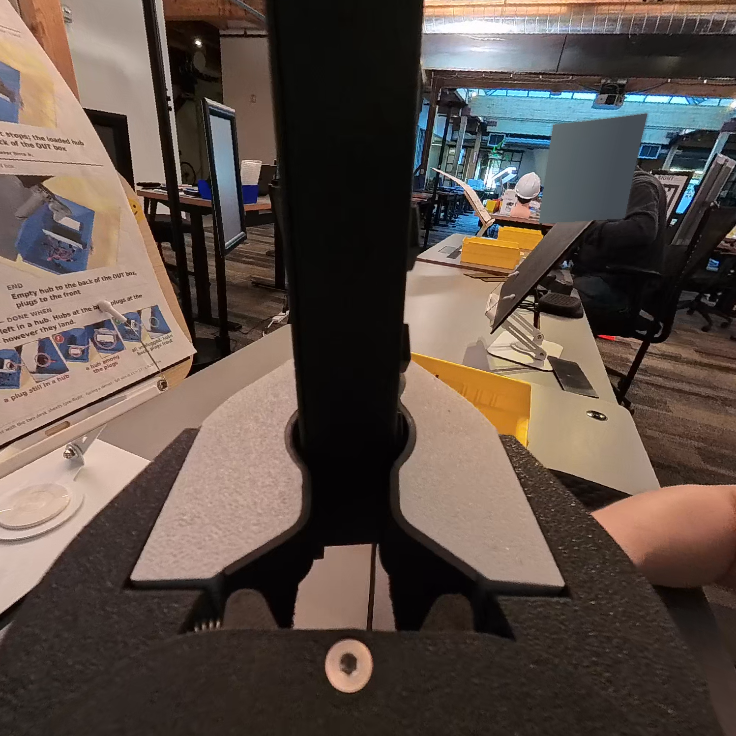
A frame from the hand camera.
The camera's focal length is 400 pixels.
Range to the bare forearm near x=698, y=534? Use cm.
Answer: 39.5cm.
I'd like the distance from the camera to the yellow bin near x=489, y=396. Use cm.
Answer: 61.8cm.
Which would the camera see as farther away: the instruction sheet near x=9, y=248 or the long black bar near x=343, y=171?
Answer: The instruction sheet.
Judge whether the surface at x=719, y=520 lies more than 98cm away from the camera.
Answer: No.
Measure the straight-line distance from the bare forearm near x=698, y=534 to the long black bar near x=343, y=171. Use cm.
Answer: 50.7cm.
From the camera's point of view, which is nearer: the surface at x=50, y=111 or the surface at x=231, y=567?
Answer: The surface at x=231, y=567.
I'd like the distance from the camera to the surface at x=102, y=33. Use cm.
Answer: 419.3cm.
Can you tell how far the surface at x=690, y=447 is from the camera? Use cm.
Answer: 202.1cm.
